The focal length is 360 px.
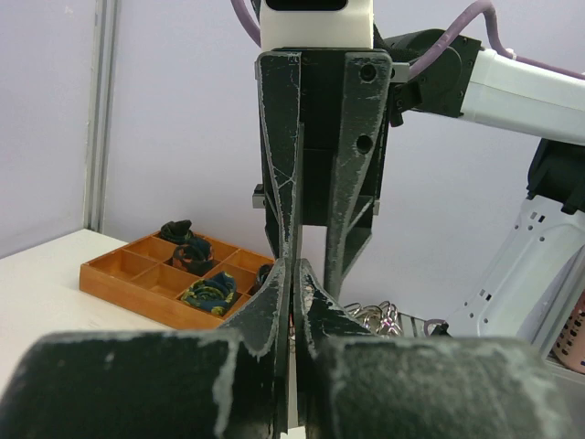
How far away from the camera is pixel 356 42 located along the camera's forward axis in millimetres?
178

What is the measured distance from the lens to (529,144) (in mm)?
655

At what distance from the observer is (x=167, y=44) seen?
0.728 metres

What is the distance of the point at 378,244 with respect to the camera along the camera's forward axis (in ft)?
2.472

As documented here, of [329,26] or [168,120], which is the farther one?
[168,120]

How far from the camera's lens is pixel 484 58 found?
272mm

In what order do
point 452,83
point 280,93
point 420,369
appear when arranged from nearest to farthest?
point 420,369
point 280,93
point 452,83

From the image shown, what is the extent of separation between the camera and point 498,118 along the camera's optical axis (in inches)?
11.85

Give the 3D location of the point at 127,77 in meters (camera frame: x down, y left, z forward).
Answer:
(-0.304, 0.367, 0.760)

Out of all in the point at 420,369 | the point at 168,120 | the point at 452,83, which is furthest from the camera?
the point at 168,120

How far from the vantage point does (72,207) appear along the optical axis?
31.22 inches

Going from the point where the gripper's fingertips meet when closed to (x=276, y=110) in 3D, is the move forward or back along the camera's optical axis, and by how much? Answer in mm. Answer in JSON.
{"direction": "forward", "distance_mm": 24}

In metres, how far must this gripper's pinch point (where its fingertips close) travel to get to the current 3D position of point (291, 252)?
0.010

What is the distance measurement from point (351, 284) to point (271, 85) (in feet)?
2.177

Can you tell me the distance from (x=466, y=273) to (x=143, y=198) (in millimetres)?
731

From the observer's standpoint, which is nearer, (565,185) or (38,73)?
(565,185)

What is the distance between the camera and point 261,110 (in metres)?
0.174

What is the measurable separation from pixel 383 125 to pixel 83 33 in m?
0.759

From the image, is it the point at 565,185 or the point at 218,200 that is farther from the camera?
the point at 218,200

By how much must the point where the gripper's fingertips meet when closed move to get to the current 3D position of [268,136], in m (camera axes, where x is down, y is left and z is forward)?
(-0.059, 0.012, 0.025)

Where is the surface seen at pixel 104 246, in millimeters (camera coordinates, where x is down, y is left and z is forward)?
(59, 411, 754)

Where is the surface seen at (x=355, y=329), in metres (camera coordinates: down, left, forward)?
(0.024, -0.012, 0.078)

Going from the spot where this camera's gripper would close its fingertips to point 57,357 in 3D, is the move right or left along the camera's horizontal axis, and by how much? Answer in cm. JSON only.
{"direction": "left", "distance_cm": 2.0}

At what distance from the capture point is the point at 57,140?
2.307 feet

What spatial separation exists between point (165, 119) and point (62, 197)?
0.276 m

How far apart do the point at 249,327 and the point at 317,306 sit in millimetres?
21

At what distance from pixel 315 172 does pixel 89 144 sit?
2.506 feet
